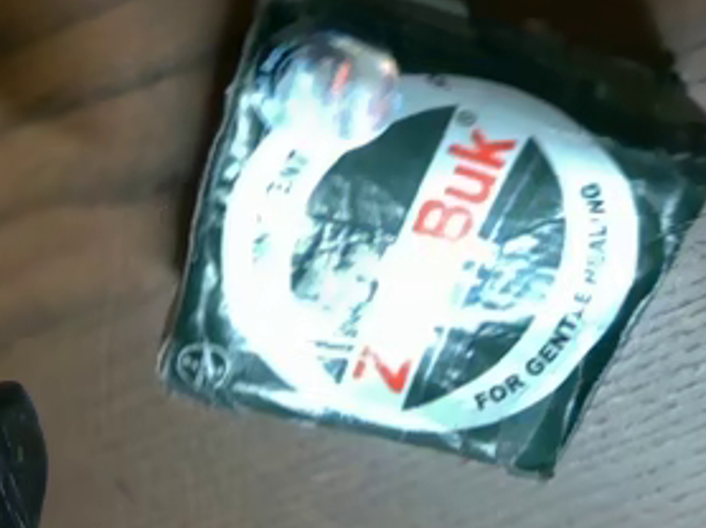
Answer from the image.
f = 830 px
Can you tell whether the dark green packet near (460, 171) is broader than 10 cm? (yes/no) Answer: no
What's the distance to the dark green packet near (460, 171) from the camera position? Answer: Looks like 10.3 cm.
